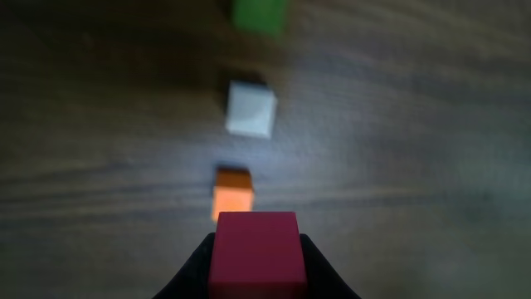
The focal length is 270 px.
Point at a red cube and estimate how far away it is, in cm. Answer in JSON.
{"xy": [255, 259], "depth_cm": 7.4}
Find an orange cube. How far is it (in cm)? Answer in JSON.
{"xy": [232, 197], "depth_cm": 17.7}
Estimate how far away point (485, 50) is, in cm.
18.8
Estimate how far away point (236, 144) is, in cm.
19.2
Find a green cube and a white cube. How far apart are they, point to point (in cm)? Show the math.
Green cube: pixel (259, 13), depth: about 13.9 cm
White cube: pixel (251, 110), depth: about 16.9 cm
Offset across the image: about 4.6 cm
Depth offset = 16.9 - 13.9 = 3.0 cm
Total distance = sqrt(offset across the image^2 + depth offset^2) = sqrt(4.6^2 + 3.0^2) = 5.5 cm
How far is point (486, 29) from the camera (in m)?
0.183
